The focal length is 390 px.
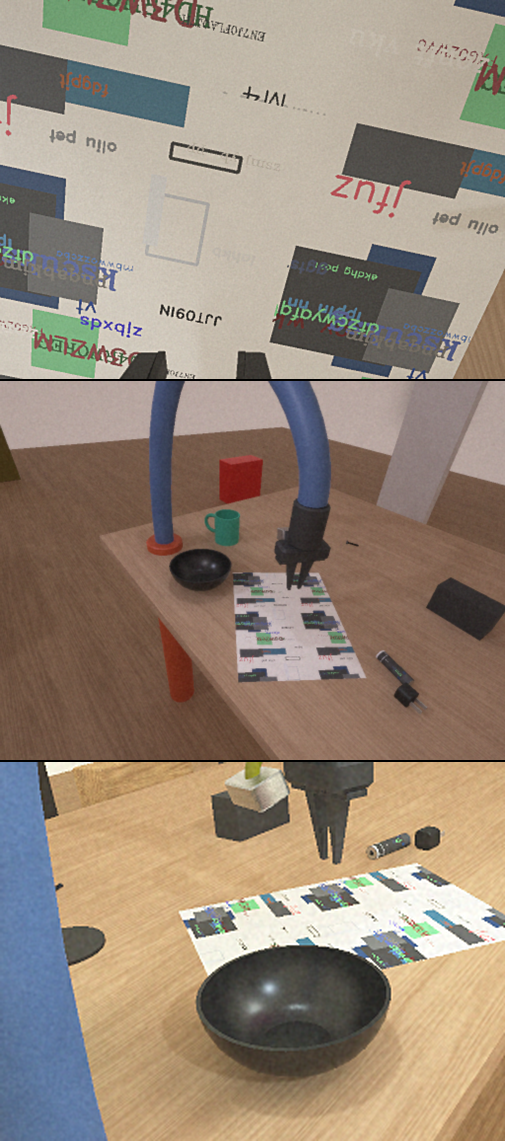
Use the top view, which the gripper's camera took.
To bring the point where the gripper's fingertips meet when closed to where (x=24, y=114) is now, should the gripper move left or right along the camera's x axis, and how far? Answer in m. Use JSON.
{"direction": "left", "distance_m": 0.067}

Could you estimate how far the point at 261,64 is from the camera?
0.125m

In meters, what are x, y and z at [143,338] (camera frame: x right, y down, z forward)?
(-0.045, 0.061, 0.161)

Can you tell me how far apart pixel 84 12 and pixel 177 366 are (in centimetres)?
13.8

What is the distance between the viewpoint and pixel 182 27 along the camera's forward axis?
0.123 meters

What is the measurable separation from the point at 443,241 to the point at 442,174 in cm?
2.5

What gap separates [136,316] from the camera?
0.158 metres

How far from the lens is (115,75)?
0.422 feet

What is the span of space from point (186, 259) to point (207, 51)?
7.5cm

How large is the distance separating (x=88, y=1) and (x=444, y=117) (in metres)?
0.119

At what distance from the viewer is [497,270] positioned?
14.4cm

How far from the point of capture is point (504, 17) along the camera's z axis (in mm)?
118

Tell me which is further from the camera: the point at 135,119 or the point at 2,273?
the point at 2,273

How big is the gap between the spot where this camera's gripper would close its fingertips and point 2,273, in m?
0.113

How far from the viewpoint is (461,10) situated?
118 mm

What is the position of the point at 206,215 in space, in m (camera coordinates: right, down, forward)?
(-0.017, 0.010, 0.143)

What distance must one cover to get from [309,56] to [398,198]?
0.057m

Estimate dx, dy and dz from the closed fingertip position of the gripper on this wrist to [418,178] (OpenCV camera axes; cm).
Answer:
(6.8, -4.0, 5.1)

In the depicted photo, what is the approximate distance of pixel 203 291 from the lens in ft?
0.501

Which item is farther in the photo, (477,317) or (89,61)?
(477,317)

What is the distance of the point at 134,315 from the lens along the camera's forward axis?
15.8 centimetres

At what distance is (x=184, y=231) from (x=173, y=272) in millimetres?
18

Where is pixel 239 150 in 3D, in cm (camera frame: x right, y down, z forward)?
(-0.5, -1.3, 13.5)
